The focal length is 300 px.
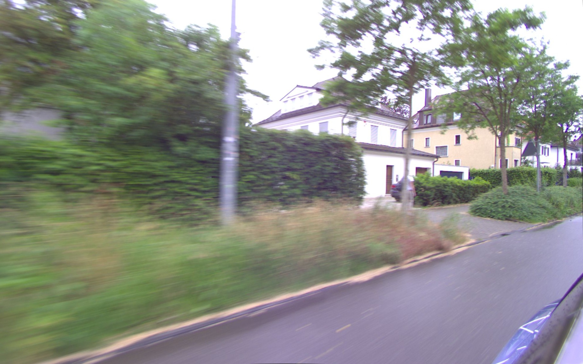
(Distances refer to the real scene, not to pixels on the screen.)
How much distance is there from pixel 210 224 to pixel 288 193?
2.49m

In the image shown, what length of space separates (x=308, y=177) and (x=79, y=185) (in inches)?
238

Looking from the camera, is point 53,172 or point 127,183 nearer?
point 53,172

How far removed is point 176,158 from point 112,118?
165 centimetres

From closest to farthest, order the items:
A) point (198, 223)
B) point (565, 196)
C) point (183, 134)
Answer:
point (198, 223)
point (183, 134)
point (565, 196)

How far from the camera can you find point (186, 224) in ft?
25.0

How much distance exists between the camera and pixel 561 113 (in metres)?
14.3

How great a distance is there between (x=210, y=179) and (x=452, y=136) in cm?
3829

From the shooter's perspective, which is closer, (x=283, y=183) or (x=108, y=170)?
(x=108, y=170)

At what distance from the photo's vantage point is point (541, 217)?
11091mm

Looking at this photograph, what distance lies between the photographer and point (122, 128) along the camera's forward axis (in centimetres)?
697

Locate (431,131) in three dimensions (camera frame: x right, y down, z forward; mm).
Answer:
(19178, -6047, 40190)

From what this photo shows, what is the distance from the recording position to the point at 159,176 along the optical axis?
6.83m

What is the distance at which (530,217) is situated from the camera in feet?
35.9

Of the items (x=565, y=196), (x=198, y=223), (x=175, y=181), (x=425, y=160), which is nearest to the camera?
(x=175, y=181)

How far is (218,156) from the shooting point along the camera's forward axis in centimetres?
778

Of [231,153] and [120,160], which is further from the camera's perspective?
[231,153]

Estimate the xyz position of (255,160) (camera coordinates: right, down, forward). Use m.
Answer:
(-1.03, -0.58, 9.77)

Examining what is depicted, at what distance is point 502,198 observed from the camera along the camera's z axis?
11.8 metres

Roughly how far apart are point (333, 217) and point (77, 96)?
650 centimetres

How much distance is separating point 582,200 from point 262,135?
62.6 ft

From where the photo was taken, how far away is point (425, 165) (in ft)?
83.2

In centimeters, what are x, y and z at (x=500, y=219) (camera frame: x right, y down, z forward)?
(777, 145, 1100)
